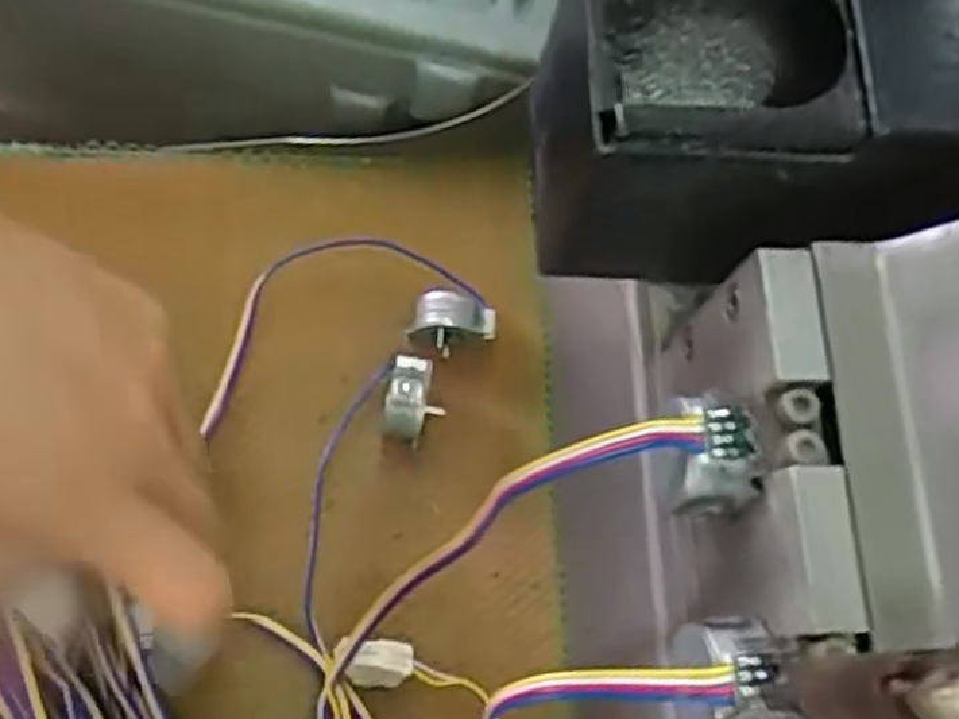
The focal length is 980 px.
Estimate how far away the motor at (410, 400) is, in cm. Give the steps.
Opposite edges: (415, 355), (415, 446)
True size ≈ 3.2 cm
Apparent size = 446 − 355 = 91 px
Distance from the camera = focal length × true size ÷ apparent size = 980 × 3.2 ÷ 91 = 34.5 cm
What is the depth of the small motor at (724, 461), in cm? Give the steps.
Opposite edges: (717, 391), (717, 514)
True size ≈ 2.3 cm
Apparent size = 514 − 391 = 123 px
Distance from the camera = focal length × true size ÷ apparent size = 980 × 2.3 ÷ 123 = 18.3 cm
